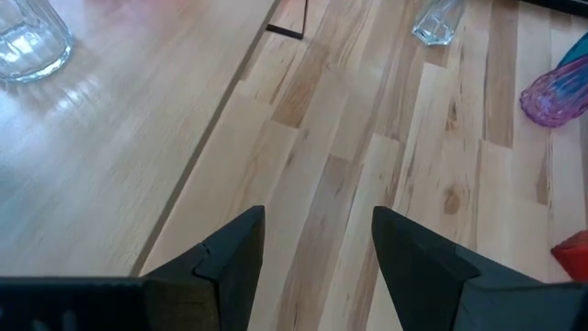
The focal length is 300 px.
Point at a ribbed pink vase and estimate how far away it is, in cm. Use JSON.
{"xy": [554, 99], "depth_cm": 37.6}
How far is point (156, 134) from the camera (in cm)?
19.0
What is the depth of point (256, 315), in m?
0.282
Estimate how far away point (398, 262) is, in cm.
8.6
